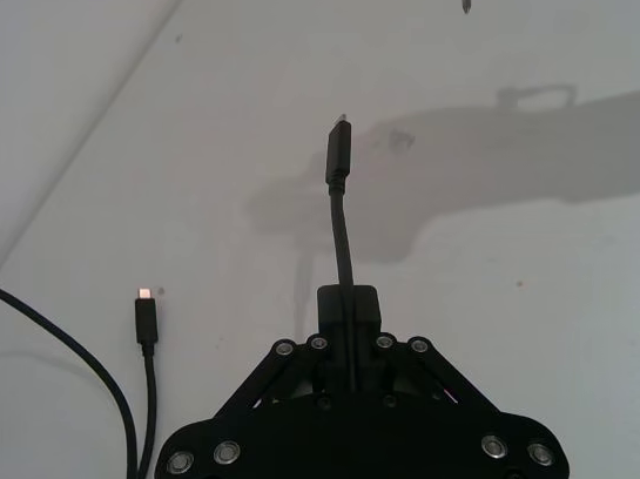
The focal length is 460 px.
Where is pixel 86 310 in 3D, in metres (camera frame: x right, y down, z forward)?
(-0.131, 0.040, 0.261)

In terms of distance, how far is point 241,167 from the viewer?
0.959 feet

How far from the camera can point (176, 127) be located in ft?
1.070

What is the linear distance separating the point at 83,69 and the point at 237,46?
12.5cm

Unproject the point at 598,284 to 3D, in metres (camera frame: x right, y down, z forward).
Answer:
(0.127, 0.021, 0.207)

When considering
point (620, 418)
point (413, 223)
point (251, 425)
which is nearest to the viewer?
point (251, 425)

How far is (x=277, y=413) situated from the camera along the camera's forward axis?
0.384 feet

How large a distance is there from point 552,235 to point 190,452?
0.630ft

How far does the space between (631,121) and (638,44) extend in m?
0.062

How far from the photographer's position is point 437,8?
1.080 ft

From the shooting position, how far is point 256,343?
0.749 ft

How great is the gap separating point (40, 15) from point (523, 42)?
1.106 feet

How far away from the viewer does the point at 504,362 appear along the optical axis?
7.79 inches

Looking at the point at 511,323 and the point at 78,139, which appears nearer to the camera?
the point at 511,323

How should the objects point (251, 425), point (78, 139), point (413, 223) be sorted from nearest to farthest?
point (251, 425), point (413, 223), point (78, 139)

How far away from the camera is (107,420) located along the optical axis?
22.5 cm

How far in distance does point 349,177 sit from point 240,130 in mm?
90

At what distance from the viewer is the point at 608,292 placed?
20.4 cm

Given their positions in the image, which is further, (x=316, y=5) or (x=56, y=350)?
(x=316, y=5)

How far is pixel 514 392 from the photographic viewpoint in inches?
7.50

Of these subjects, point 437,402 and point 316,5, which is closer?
point 437,402

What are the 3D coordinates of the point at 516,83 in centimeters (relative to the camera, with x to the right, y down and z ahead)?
(11.9, -9.5, 27.7)

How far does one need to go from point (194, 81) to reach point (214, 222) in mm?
137
